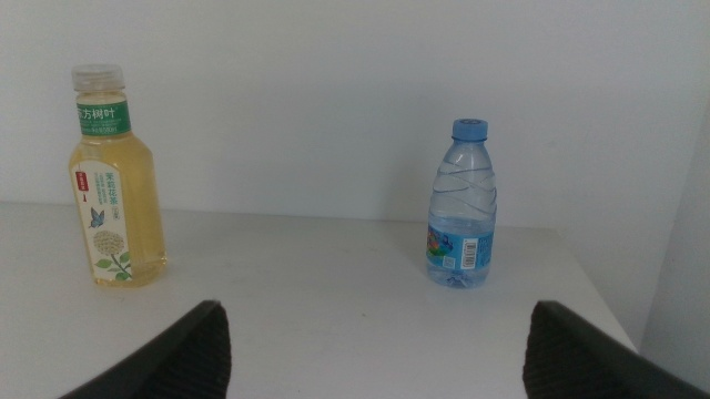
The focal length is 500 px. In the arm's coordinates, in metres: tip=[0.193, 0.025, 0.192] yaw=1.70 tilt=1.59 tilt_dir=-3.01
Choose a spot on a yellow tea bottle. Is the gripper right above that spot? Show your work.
Yellow tea bottle: pixel (112, 172)
Spot straight below the gripper: below the image
Error right in the image ≈ -0.218 m
Error up in the image ≈ 0.322 m
Image right, in the arm's axes = (cos(yaw), sin(yaw)) = (cos(1.70), sin(1.70)) = (-0.129, 0.992)
Image up, in the arm's axes = (-sin(yaw), cos(yaw)) = (-0.992, -0.129)
Move = error right × image right + error up × image up = -0.218 × (-0.129, 0.992) + 0.322 × (-0.992, -0.129) = (-0.291, -0.258) m
Target = tip + move = (0.193, 0.025) + (-0.291, -0.258) = (-0.098, -0.233) m
Distance to move = √((-0.291)² + (-0.258)²) = 0.389 m
Lined up (within 0.02 m)? 0.389 ≥ 0.02, so no
